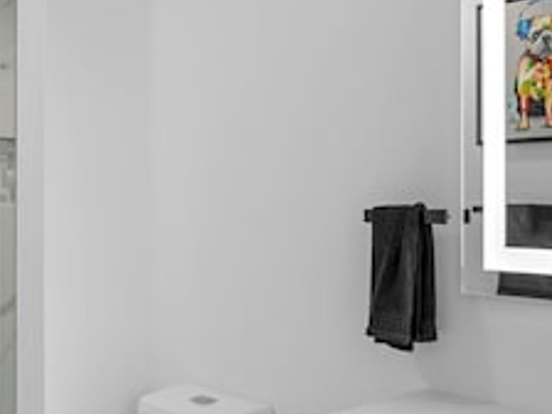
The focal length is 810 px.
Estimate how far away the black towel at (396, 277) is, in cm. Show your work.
Opposite edges: (400, 203), (402, 351)
Physical size ≈ 30.8 cm
Size in pixels = sqrt((402 - 400)^2 + (351 - 203)^2) = 148 px
Depth = focal length * physical size / size in pixels = 810 * 30.8 / 148 = 168.6 cm
